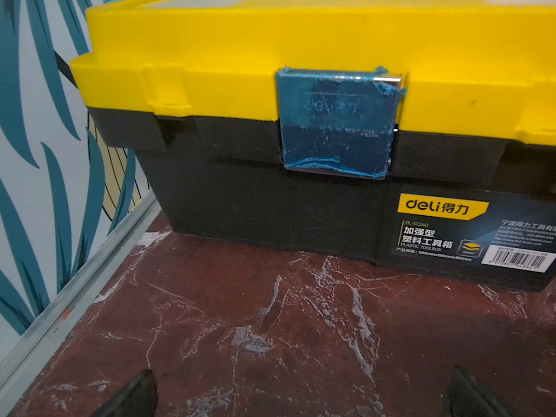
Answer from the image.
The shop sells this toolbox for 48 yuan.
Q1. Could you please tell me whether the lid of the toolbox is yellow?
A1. Yes, the lid of the toolbox is yellow.

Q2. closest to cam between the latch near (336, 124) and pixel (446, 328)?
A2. latch near (336, 124)

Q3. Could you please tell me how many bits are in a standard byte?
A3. Eight bits

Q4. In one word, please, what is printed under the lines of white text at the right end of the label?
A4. Barcode

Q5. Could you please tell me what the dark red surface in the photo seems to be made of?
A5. It seems to be made of marble or a similar veined stone.

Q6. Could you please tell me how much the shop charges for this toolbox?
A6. 48 yuan

